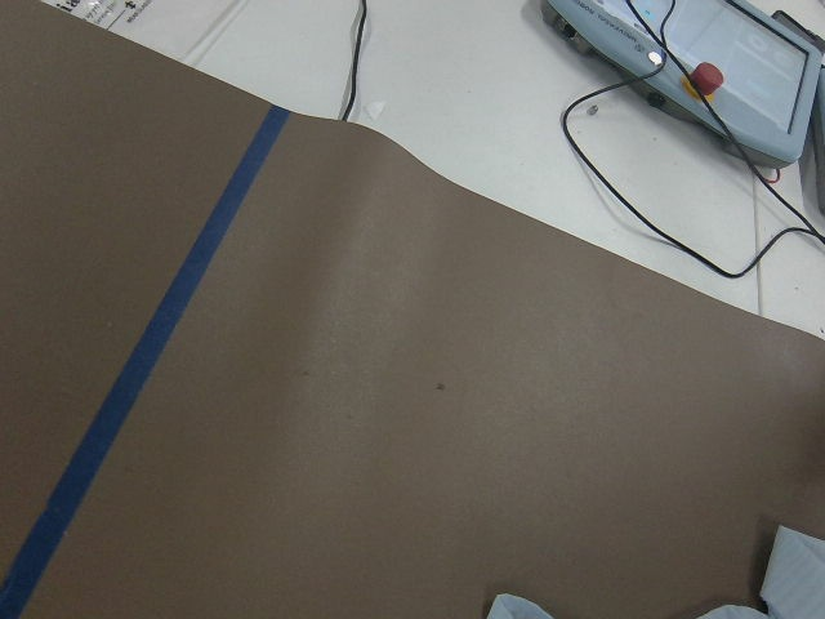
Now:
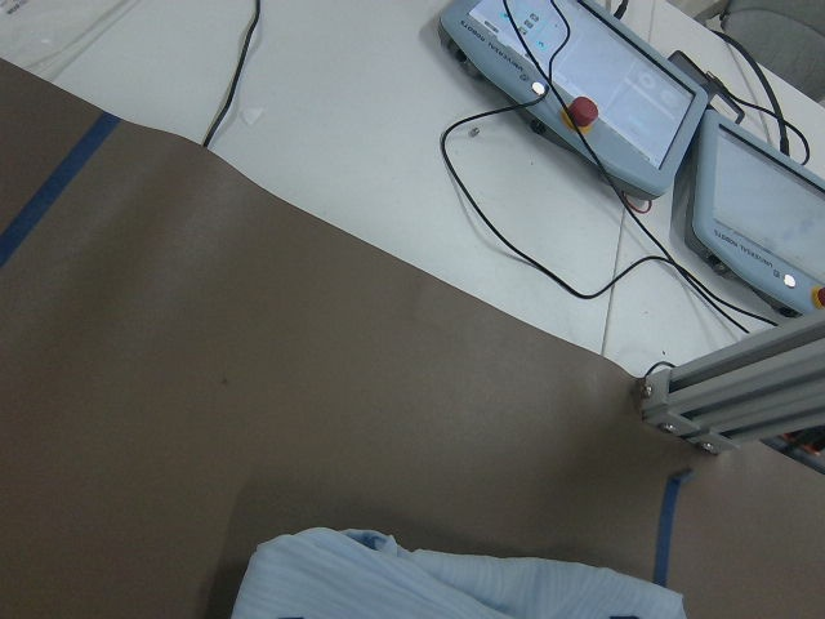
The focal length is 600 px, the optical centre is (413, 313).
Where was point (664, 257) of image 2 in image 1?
[805, 228]
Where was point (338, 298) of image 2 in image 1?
[532, 286]
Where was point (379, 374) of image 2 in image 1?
[589, 366]
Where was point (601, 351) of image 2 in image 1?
hidden
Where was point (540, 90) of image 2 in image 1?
[658, 60]
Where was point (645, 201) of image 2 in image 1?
[773, 170]
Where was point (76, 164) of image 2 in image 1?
[255, 161]
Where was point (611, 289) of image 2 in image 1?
[757, 266]
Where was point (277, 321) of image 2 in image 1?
[478, 315]
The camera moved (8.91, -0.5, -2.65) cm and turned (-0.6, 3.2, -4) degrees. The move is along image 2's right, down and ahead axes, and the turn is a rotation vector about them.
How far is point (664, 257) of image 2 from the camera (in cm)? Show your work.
In image 1: (805, 228)
Lens distortion: small
Without the rotation = (805, 228) rotated by (0.6, -3.2, 4) degrees = (764, 250)
Disparity in x = 764 - 664 = 100 px
Pixels from centre = 764 - 413 = 351 px
Depth = (focal length * move right - pixels from centre * move ahead) / disparity = (600 * 8.91 - 351 * (-2.65)) / 100 = (5346 - (-930.15)) / 100 = 6276.15 / 100 = 62.8 cm
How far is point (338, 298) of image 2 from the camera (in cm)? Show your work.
In image 1: (532, 286)
Lens distortion: small
Without the rotation = (532, 286) rotated by (0.6, -3.2, 4) degrees = (499, 287)
Disparity in x = 499 - 338 = 161 px
Pixels from centre = 499 - 413 = 86 px
Depth = (focal length * move right - pixels from centre * move ahead) / disparity = (600 * 8.91 - 86 * (-2.65)) / 161 = (5346 - (-227.9)) / 161 = 5573.9 / 161 = 34.6 cm
